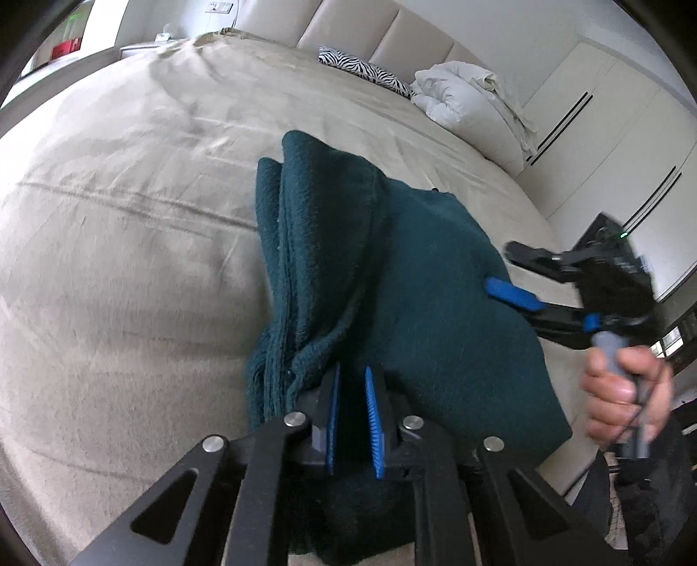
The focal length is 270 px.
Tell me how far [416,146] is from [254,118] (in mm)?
353

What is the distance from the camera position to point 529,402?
0.128 metres

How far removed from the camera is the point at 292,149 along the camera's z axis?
0.503ft

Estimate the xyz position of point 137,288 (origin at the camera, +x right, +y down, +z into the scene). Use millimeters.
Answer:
(-98, -5, 96)

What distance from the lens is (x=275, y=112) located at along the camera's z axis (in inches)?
10.74

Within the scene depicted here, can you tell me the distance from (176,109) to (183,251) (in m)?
0.210

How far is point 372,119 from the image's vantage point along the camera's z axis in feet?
1.494

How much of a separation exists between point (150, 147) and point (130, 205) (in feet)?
0.243

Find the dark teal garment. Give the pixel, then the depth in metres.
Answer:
(392,278), 0.152 metres

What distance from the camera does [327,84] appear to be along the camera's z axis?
1.797ft

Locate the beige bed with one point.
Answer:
(130, 217)

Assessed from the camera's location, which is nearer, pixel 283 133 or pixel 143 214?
pixel 143 214

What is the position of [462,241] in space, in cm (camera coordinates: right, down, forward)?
(8.6, -4.3, 18.6)

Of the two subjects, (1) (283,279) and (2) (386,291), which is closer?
(1) (283,279)

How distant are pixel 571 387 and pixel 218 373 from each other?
41.3 cm

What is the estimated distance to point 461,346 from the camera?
13.6cm

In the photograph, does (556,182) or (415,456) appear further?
(556,182)

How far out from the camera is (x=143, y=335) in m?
0.089

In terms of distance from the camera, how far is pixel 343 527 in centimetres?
7.9
